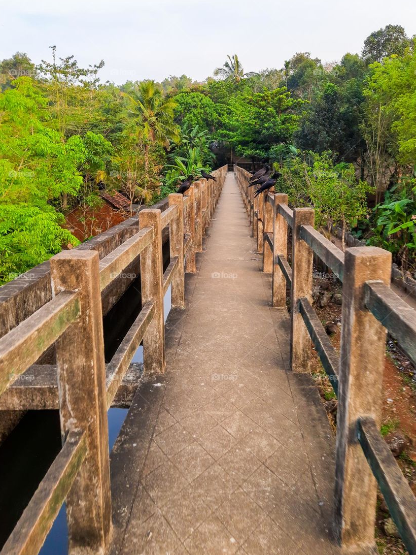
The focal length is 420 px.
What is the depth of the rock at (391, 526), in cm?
235.5
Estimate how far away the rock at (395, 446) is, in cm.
385.0
